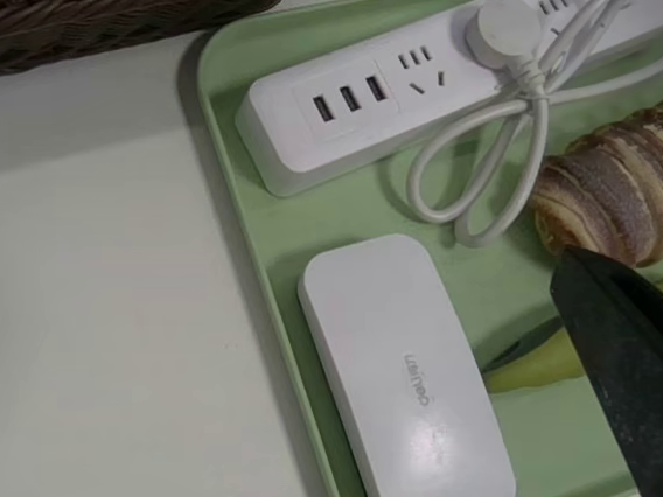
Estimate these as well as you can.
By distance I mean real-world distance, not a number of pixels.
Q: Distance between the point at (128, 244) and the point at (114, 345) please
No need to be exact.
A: 0.05 m
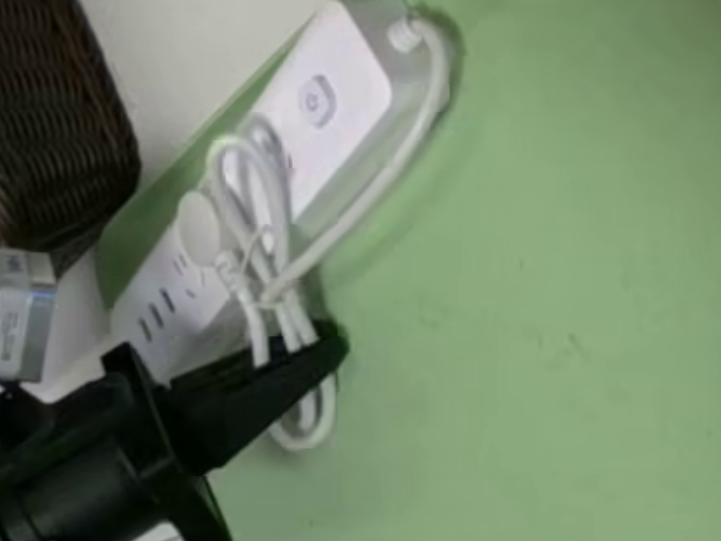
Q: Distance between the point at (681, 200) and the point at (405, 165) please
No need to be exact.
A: 0.11 m
